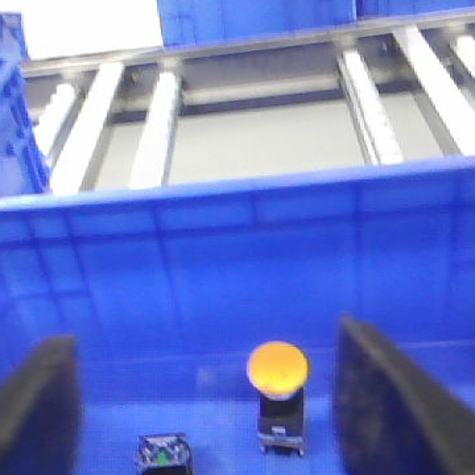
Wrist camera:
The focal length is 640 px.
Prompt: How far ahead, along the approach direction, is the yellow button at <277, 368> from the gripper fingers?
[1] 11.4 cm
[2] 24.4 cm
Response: 2

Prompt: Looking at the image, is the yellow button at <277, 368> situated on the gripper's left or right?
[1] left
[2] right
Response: 2

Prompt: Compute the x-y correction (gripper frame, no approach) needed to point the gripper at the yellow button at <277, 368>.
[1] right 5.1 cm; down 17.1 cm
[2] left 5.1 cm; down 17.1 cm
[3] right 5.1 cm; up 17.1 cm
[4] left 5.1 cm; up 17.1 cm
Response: 1

